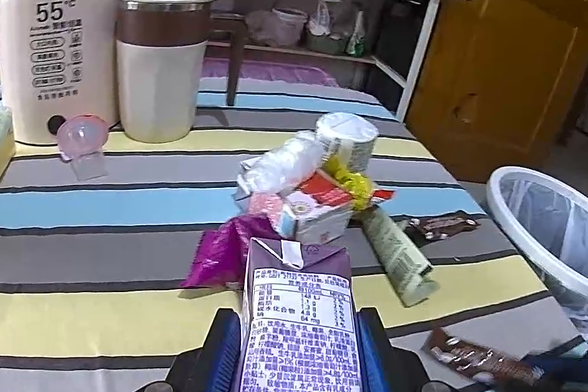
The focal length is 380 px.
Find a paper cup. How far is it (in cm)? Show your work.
Location: (347, 140)
Edge pixels: (315, 129), (373, 149)
Apparent span = √((373 − 315)² + (149 − 129)²) = 61 px
Physical span ≈ 4.8 cm
Depth = focal length × physical span ÷ apparent span = 380 × 4.8 ÷ 61 = 29.9 cm
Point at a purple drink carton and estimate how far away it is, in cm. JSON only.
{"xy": [296, 343], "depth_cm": 10.1}
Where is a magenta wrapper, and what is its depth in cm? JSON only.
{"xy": [218, 252], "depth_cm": 20.7}
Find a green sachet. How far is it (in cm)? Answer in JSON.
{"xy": [397, 259], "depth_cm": 25.1}
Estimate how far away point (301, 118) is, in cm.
44.0
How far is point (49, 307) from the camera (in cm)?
18.2
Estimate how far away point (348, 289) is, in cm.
12.3
